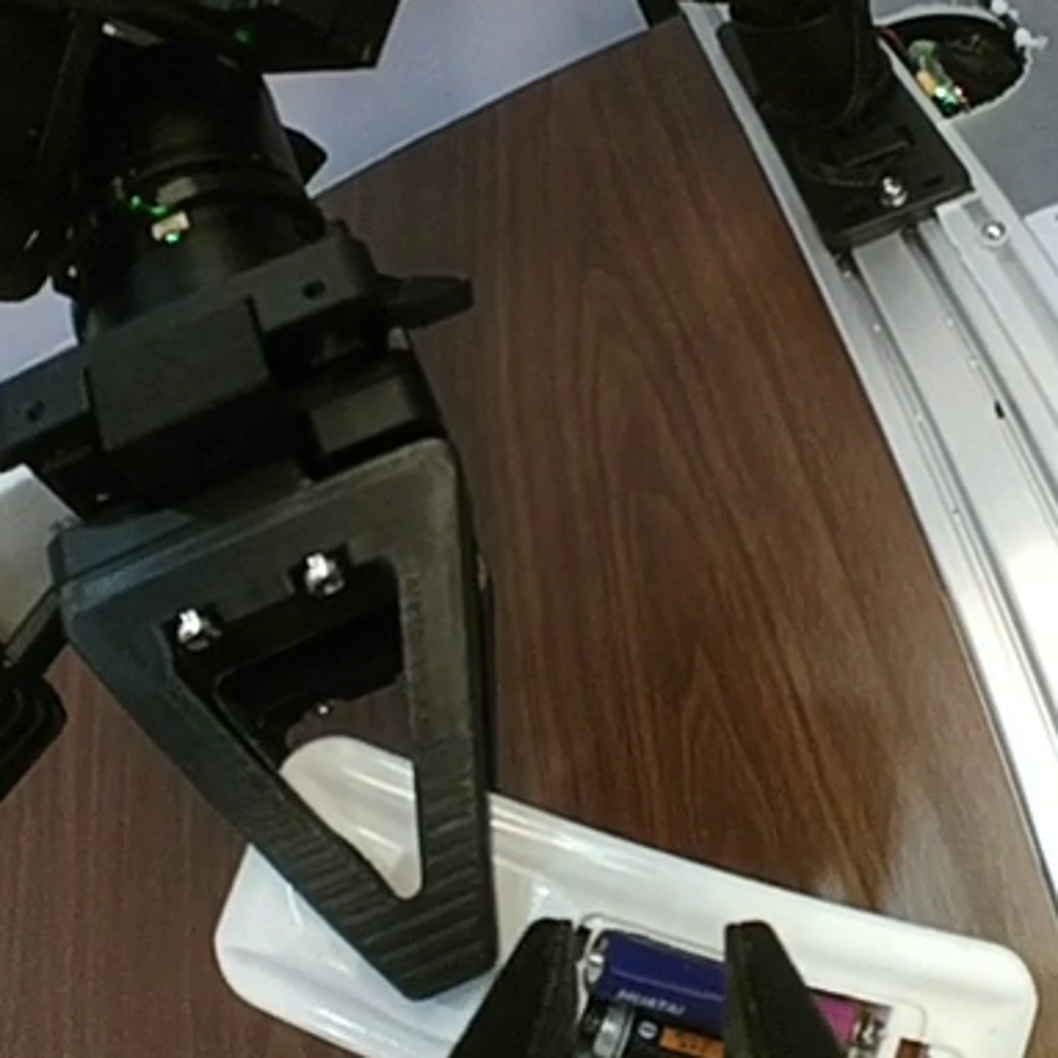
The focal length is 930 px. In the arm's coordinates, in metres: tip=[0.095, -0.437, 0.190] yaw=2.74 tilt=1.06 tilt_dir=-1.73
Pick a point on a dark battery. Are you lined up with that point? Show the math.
Dark battery: at (625, 1037)
Where the gripper would land, going straight down: (892, 989)
Gap right in the image ≈ -0.018 m
Gap up in the image ≈ -0.010 m
Image right, in the arm's axes = (cos(yaw), sin(yaw)) = (cos(2.74), sin(2.74)) = (-0.920, 0.391)
Image up, in the arm's axes = (-sin(yaw), cos(yaw)) = (-0.391, -0.920)
Move = gap right · image right + gap up · image up = -0.018 · (-0.920, 0.391) + (-0.010) · (-0.391, -0.920) = (0.020, 0.002) m
New position = tip + move = (0.095, -0.437) + (0.020, 0.002) = (0.115, -0.435) m
Length of the move = √(0.020² + 0.002²) = 0.02010 m
Lined up (within 0.02 m)? 0.02010 ≥ 0.02, so no
